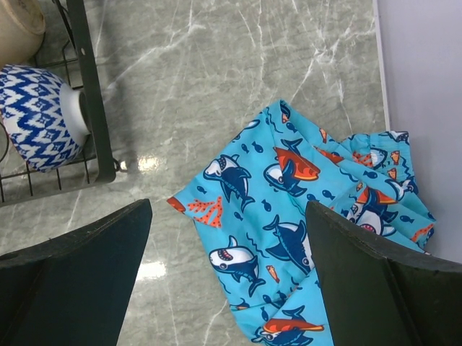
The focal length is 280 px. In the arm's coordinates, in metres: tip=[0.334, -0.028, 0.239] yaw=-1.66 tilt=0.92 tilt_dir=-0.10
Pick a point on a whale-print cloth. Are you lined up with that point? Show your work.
Whale-print cloth: pixel (246, 202)
Where the gripper would land if lowered vertically: (231, 193)
Offset right in the image ~ 0.019 m
Offset up in the image ~ -0.011 m
Image right, in the arm's axes = (cos(yaw), sin(yaw)) = (cos(-1.66), sin(-1.66)) = (-0.089, -0.996)
Image up, in the arm's axes = (-sin(yaw), cos(yaw)) = (0.996, -0.089)
Move = offset right * image right + offset up * image up = 0.019 * (-0.089, -0.996) + (-0.011) * (0.996, -0.089) = (-0.013, -0.018) m
Goal = tip + move = (0.334, -0.028) + (-0.013, -0.018) = (0.321, -0.046) m
Distance to move = sqrt((-0.013)**2 + (-0.018)**2) = 0.022 m
Lined up (within 0.02 m)? 0.022 >= 0.02, so no
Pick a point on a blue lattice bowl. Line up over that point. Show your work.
Blue lattice bowl: pixel (44, 122)
Where the gripper would land if lowered vertically: (231, 193)
Offset right in the image ~ -0.178 m
Offset up in the image ~ 0.069 m
Image right, in the arm's axes = (cos(yaw), sin(yaw)) = (cos(-1.66), sin(-1.66)) = (-0.089, -0.996)
Image up, in the arm's axes = (-sin(yaw), cos(yaw)) = (0.996, -0.089)
Move = offset right * image right + offset up * image up = -0.178 * (-0.089, -0.996) + 0.069 * (0.996, -0.089) = (0.085, 0.171) m
Goal = tip + move = (0.334, -0.028) + (0.085, 0.171) = (0.419, 0.143) m
Distance to move = sqrt(0.085**2 + 0.171**2) = 0.191 m
Lined up to begin with (within 0.02 m)? 0.191 >= 0.02, so no
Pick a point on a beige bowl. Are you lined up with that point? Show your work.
Beige bowl: pixel (22, 16)
Where the gripper would land if lowered vertically: (231, 193)
Offset right in the image ~ -0.222 m
Offset up in the image ~ 0.189 m
Image right, in the arm's axes = (cos(yaw), sin(yaw)) = (cos(-1.66), sin(-1.66)) = (-0.089, -0.996)
Image up, in the arm's axes = (-sin(yaw), cos(yaw)) = (0.996, -0.089)
Move = offset right * image right + offset up * image up = -0.222 * (-0.089, -0.996) + 0.189 * (0.996, -0.089) = (0.208, 0.204) m
Goal = tip + move = (0.334, -0.028) + (0.208, 0.204) = (0.542, 0.176) m
Distance to move = sqrt(0.208**2 + 0.204**2) = 0.291 m
Lined up (within 0.02 m)? 0.291 >= 0.02, so no
